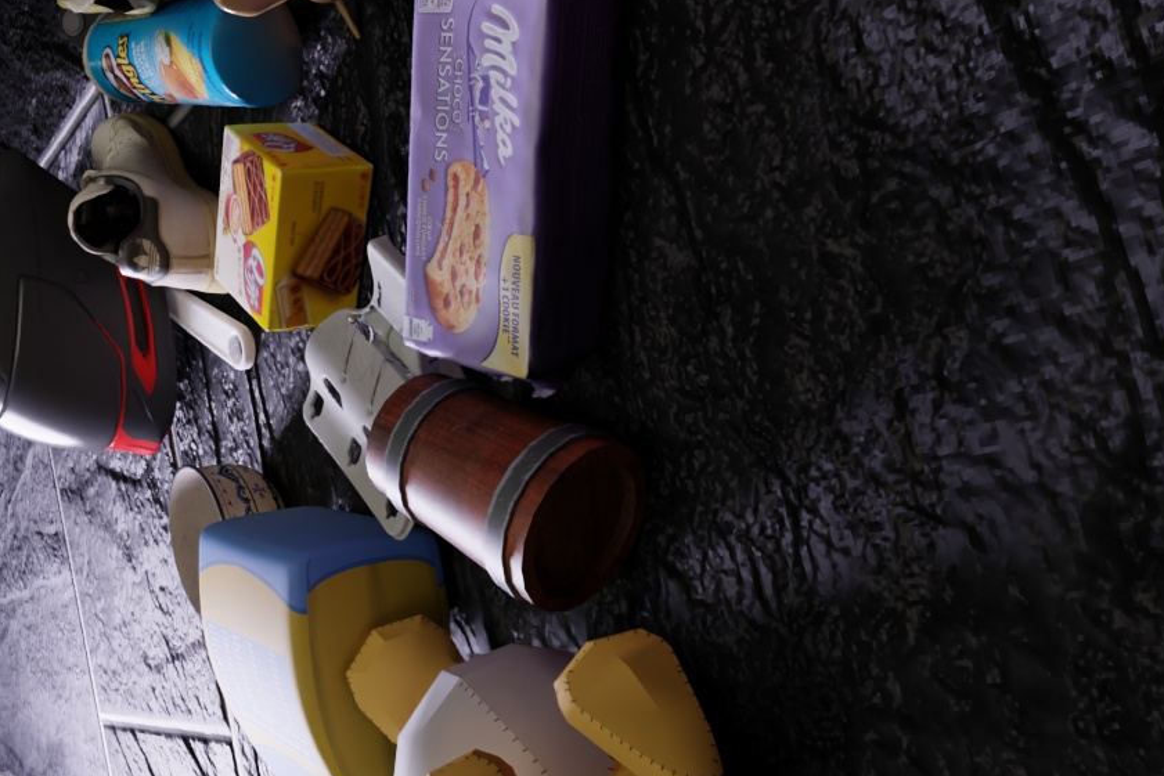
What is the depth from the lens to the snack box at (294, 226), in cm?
77.1
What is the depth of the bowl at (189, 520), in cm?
91.5
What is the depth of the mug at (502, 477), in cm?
59.4
